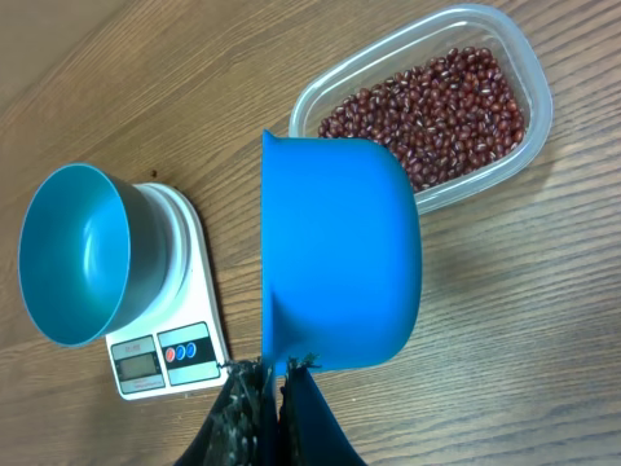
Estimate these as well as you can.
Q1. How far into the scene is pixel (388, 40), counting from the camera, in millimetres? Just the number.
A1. 282

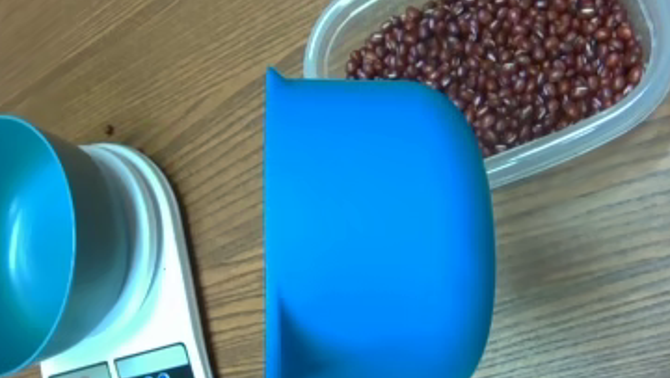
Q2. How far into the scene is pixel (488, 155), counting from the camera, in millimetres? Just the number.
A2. 286

